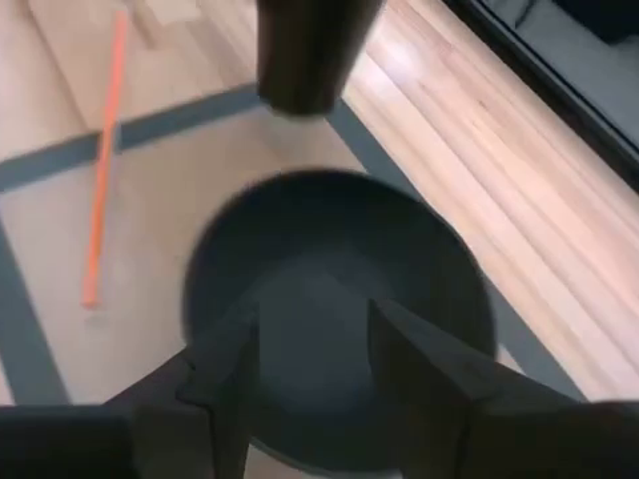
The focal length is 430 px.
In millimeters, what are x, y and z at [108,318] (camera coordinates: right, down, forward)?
(-124, 47, 242)

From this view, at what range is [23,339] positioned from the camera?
0.226 m

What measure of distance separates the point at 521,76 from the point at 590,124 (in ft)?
0.258

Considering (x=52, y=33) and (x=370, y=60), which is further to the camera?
(x=370, y=60)

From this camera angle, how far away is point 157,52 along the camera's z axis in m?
0.348

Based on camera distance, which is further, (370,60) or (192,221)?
(370,60)

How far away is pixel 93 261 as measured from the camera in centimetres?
25.4

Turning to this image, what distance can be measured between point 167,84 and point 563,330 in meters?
0.347

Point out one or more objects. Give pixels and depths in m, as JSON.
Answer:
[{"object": "bowl", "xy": [336, 253], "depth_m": 0.263}]

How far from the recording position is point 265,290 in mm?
250

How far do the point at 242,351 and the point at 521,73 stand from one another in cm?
46.2

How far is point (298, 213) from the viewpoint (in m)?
0.249

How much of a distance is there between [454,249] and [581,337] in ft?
0.489

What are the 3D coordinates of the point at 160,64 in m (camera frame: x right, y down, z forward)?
(-0.131, -0.144, 0.342)

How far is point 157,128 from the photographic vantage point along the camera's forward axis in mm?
312

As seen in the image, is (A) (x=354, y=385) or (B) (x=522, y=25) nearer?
(A) (x=354, y=385)

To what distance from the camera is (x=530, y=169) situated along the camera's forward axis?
0.386 metres

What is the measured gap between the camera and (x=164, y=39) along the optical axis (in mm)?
357
